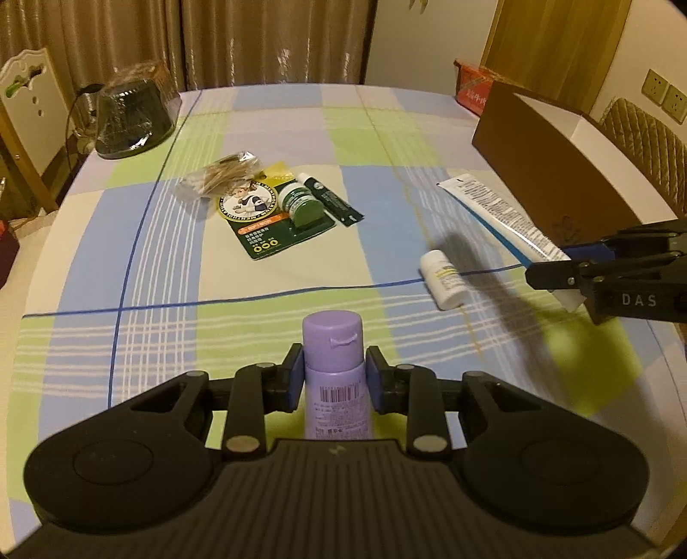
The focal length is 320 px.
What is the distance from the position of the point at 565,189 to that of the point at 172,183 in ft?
1.424

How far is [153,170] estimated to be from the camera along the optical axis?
1.055 feet

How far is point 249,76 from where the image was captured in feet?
3.858

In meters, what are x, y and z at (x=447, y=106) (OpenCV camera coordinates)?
(0.209, -0.319, 0.525)

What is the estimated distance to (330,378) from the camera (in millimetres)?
131

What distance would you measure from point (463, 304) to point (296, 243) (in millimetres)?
153

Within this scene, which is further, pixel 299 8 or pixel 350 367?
pixel 299 8

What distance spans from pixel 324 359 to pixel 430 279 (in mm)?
148

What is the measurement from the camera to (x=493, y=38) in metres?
0.493

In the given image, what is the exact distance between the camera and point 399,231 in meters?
0.300

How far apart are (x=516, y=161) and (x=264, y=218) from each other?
322 millimetres

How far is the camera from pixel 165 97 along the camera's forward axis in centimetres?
35.2

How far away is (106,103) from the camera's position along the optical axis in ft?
0.932

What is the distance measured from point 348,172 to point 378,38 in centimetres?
108.7

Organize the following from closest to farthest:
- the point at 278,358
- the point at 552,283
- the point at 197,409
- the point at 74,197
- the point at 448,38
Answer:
the point at 197,409, the point at 552,283, the point at 278,358, the point at 74,197, the point at 448,38

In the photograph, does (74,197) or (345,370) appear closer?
(345,370)

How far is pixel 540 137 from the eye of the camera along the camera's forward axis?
29.9 centimetres

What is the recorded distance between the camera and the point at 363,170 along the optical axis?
353 mm

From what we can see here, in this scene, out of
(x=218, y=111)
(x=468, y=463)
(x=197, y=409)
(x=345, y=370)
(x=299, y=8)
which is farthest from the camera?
(x=299, y=8)

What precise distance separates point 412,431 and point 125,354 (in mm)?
218

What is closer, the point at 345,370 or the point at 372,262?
the point at 345,370

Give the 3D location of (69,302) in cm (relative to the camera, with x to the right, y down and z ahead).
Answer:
(-23.6, 2.4, 20.9)

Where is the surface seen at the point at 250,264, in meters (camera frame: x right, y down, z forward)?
(-0.071, -0.008, 0.257)
